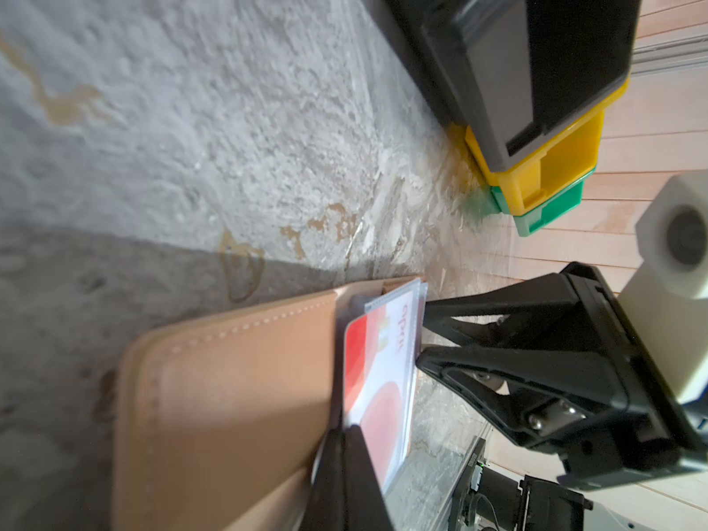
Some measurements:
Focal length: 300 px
> depth of the surface at (310, 29)
8.3 cm.
> When you look at this photo, can you tell me which of the two, the surface at (352, 92) or the surface at (226, 71), is positioned farther away from the camera that took it?
The surface at (352, 92).
> Camera distance of the surface at (364, 36)?
10.3 cm.
> Nearer to camera: the surface at (607, 103), or the surface at (295, 103)?
The surface at (295, 103).
> How far is the surface at (197, 171) from me, looking through this camera?
6.1 cm.
